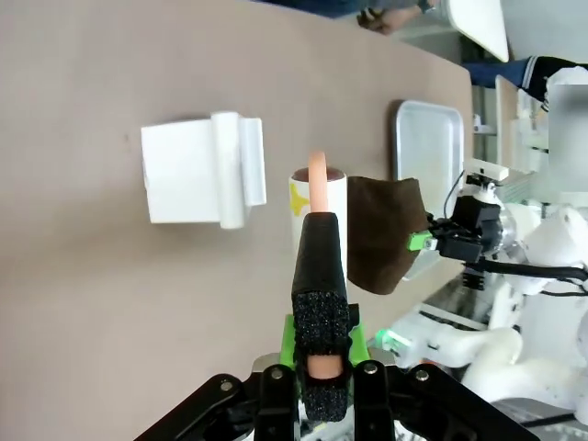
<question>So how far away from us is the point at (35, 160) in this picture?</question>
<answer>Roughly 25.1 centimetres.</answer>
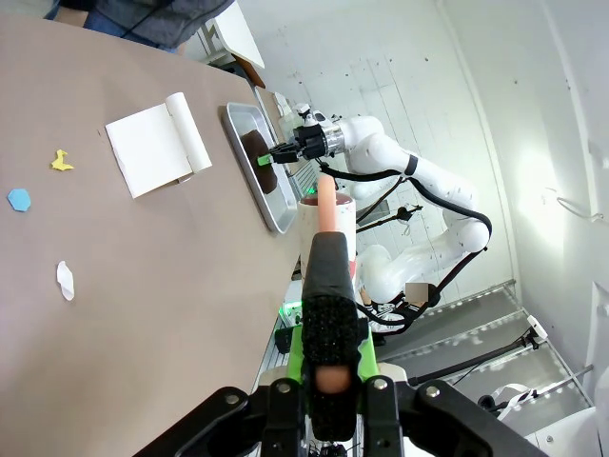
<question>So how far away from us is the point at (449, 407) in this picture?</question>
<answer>Roughly 8.4 centimetres.</answer>
